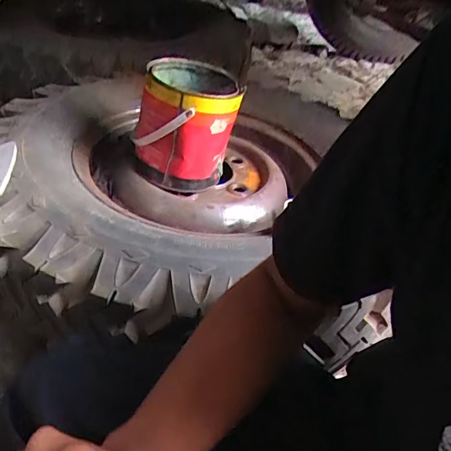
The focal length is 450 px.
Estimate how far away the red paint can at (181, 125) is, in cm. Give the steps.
Edges: (199, 61), (173, 190)
Real span: about 21.6 cm
Span in pixels = sqrt((199 - 173)^2 + (190 - 61)^2) = 132 px
Depth = focal length * real span / span in pixels = 450 * 21.6 / 132 = 73.6 cm
